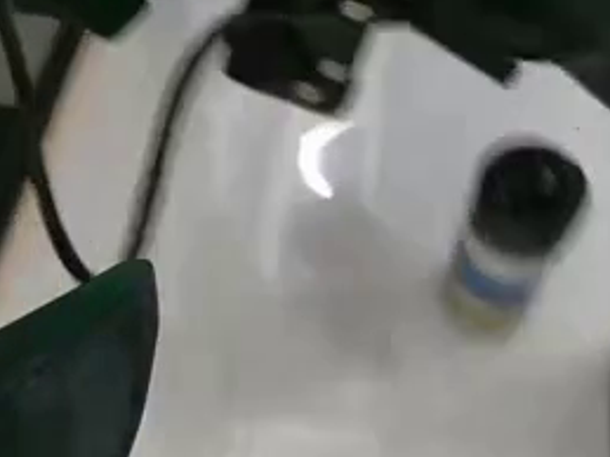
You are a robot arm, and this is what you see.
The true width of the black-lidded jar @ (533, 184) is 3.6 centimetres.
The black-lidded jar @ (533, 184) has a depth from the camera of 29.6 centimetres.
